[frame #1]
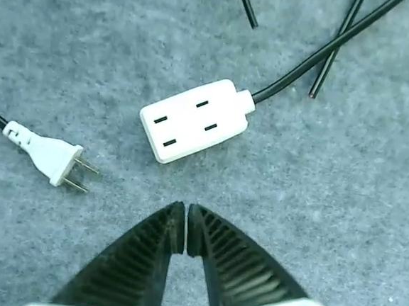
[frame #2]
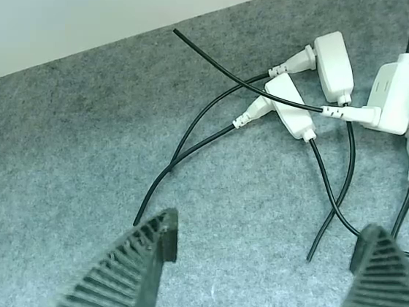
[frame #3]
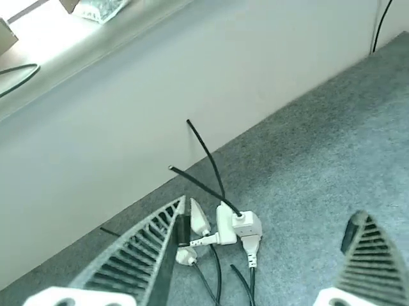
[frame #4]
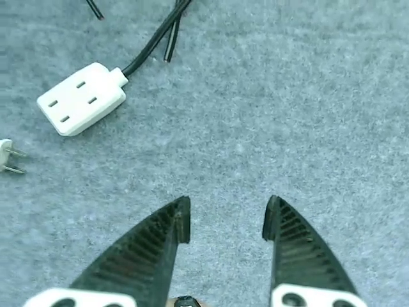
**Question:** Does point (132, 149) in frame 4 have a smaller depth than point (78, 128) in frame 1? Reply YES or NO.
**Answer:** NO

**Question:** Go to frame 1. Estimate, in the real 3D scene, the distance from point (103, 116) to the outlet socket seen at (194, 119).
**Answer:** approx. 5 centimeters

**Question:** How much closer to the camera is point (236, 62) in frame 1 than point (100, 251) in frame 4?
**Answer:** 5 centimeters

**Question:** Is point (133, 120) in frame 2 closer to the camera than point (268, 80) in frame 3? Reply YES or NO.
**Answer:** YES

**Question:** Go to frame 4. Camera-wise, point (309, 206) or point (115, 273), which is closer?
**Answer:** point (115, 273)

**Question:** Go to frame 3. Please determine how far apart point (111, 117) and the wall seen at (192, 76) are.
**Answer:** approx. 12 centimeters

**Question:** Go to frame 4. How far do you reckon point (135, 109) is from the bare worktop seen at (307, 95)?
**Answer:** approx. 13 centimeters

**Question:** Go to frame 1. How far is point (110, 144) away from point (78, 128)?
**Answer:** approx. 2 centimeters

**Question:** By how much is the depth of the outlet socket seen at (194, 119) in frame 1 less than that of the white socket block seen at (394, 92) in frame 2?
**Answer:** 7 centimeters

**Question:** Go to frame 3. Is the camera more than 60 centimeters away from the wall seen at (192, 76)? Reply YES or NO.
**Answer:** NO

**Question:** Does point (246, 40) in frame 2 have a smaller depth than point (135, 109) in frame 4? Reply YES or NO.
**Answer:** NO

